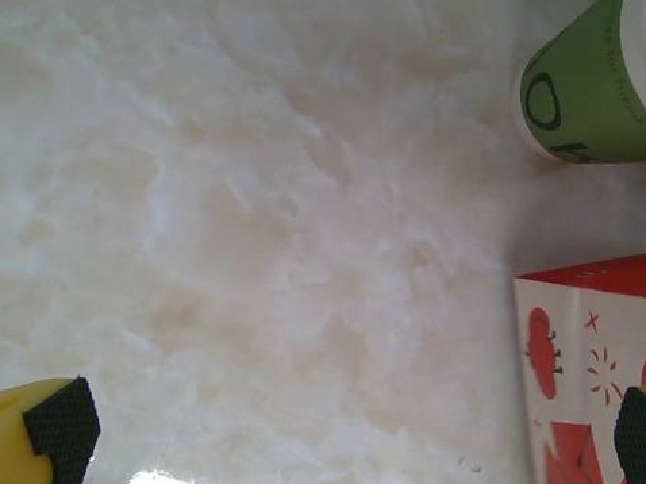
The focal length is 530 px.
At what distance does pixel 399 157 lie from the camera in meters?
0.26

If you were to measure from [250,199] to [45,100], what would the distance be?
0.318 ft

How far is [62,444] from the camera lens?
0.09m

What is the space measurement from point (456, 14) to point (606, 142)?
104mm

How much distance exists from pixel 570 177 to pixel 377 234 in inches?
4.39

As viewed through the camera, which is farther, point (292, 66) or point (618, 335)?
point (292, 66)

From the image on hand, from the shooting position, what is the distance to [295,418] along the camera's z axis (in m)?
0.25

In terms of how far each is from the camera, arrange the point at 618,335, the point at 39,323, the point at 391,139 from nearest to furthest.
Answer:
1. the point at 618,335
2. the point at 39,323
3. the point at 391,139

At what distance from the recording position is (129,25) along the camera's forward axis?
237 millimetres

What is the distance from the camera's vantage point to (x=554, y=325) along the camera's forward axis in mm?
232

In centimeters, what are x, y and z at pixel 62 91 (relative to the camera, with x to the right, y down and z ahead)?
(-11.3, -6.6, 23.3)

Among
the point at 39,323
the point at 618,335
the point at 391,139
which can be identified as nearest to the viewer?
the point at 618,335

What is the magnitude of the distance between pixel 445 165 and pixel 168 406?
0.562 ft

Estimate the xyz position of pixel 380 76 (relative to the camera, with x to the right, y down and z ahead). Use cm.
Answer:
(2.8, -8.1, 25.7)

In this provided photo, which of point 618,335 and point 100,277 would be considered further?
point 100,277

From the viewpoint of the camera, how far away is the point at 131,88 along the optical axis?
0.24 meters

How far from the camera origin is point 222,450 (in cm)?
24.5

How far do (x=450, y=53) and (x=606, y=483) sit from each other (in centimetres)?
20.7

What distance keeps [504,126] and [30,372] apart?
248 millimetres

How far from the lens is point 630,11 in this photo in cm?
16.8

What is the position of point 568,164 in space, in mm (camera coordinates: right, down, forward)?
(131, -41, 275)

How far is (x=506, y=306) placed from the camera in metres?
0.27

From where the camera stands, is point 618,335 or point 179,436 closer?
point 618,335
